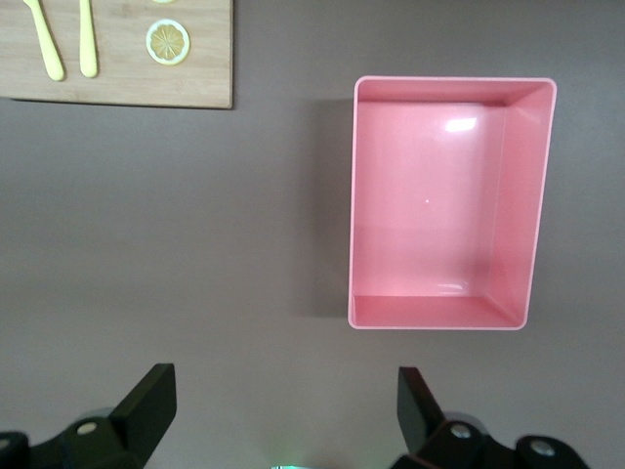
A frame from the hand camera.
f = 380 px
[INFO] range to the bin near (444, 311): 55.0 centimeters.
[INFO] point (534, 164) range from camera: 47.8 centimeters.
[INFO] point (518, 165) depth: 51.6 centimeters.
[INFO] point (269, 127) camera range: 55.3 centimeters.
